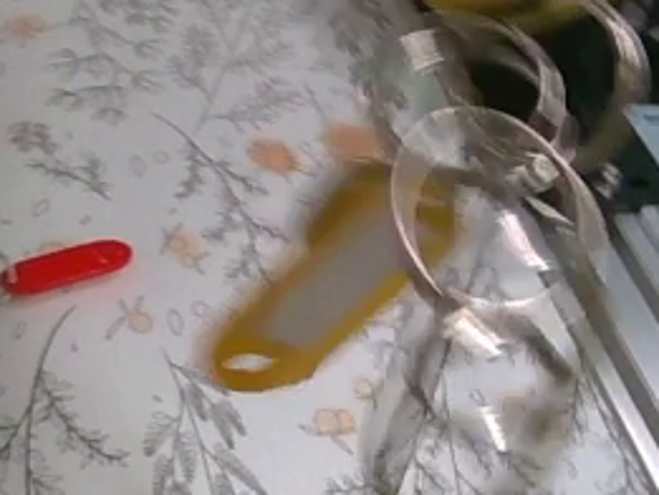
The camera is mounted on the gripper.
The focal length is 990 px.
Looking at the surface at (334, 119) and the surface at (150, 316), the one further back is the surface at (334, 119).
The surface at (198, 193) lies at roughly fifteen inches from the camera.
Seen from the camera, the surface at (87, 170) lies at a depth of fifteen inches.
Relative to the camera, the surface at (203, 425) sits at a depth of thirteen inches.
